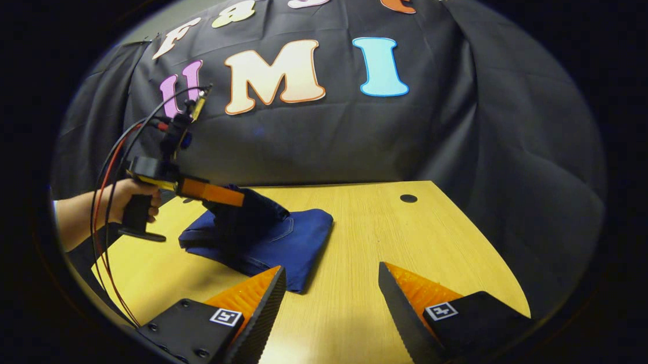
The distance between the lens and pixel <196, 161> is 0.67 meters.
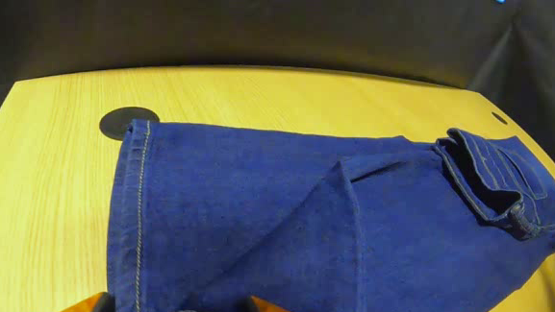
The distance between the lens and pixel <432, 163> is 0.29 meters.
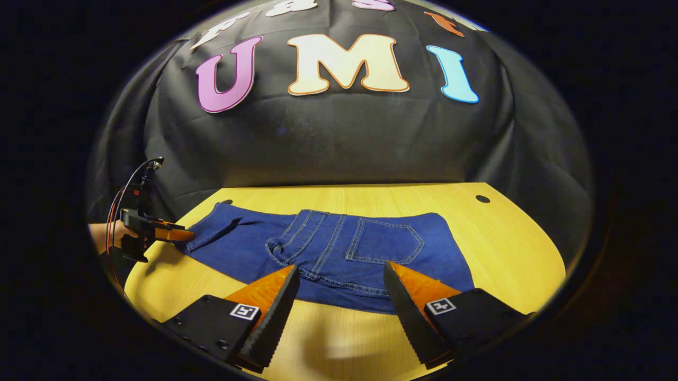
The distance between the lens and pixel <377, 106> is 0.42 meters.
